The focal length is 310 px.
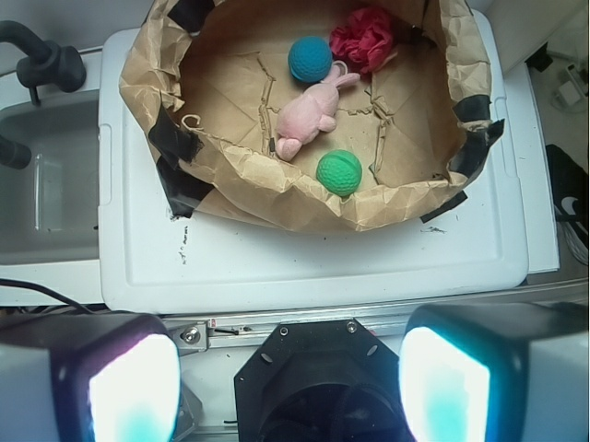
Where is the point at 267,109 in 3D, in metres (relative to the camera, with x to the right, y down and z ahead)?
(-0.012, -0.115, 0.298)

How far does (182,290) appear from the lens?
0.956ft

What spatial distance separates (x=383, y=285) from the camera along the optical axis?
0.946 ft

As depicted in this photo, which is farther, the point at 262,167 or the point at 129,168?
the point at 129,168

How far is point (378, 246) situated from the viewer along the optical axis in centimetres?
29.2

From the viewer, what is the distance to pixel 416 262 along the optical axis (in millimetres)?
291

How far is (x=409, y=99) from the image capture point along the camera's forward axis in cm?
28.2

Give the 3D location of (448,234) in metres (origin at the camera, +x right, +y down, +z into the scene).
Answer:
(0.165, 0.009, 0.293)

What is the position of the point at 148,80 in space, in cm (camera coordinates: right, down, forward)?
(-9.3, -10.2, 20.8)

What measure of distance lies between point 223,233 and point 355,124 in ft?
0.540

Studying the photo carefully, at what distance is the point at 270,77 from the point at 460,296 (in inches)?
11.28

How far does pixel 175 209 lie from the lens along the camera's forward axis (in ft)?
0.975

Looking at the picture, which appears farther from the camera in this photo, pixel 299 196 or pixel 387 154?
pixel 387 154

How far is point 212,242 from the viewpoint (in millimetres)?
295

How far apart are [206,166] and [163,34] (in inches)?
4.21

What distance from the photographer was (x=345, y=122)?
291 mm

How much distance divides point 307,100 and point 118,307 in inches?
10.48

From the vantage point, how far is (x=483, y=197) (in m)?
0.297

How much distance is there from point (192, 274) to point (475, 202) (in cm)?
29.0

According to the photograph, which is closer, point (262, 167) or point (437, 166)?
point (262, 167)

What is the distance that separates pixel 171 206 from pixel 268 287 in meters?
0.123
